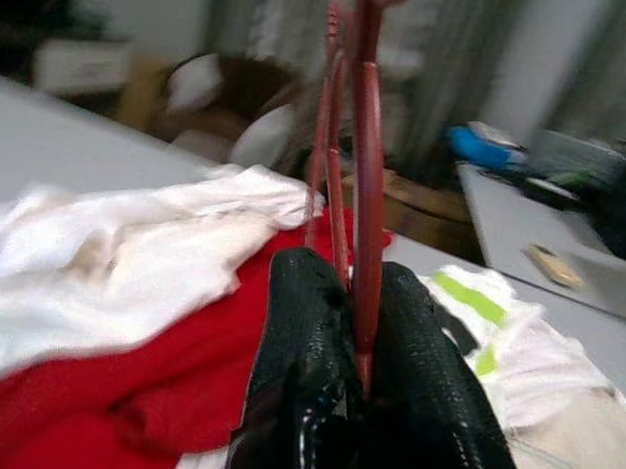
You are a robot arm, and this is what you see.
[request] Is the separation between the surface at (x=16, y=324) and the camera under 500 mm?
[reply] yes
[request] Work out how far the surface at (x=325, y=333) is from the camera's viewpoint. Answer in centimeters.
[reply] I'd say 6.3 cm.
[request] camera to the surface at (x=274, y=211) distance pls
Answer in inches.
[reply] Maybe 20.9 in.
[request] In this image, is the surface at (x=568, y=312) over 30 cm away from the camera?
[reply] yes
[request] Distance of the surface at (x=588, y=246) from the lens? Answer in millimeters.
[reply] Roughly 872 mm from the viewpoint.
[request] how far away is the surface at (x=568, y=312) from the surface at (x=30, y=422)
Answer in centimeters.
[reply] 63.9 cm or so.
